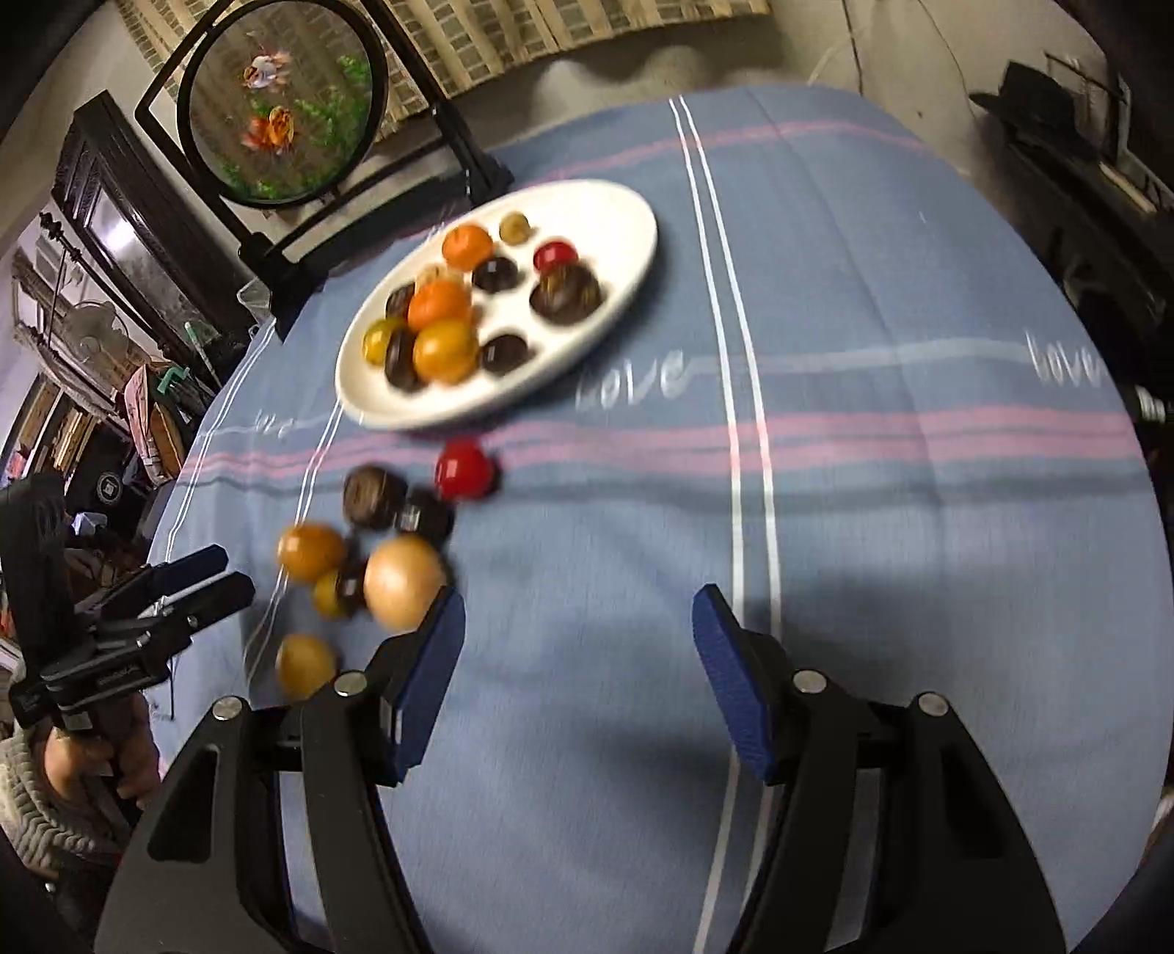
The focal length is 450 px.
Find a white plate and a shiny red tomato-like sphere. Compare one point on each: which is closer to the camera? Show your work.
White plate: at (605, 220), depth ≈ 29.9 cm
Shiny red tomato-like sphere: at (467, 475), depth ≈ 21.8 cm
Comparison: 21.8 < 29.9
Answer: shiny red tomato-like sphere
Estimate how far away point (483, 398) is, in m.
0.219
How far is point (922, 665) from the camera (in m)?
0.112
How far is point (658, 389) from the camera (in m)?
0.219
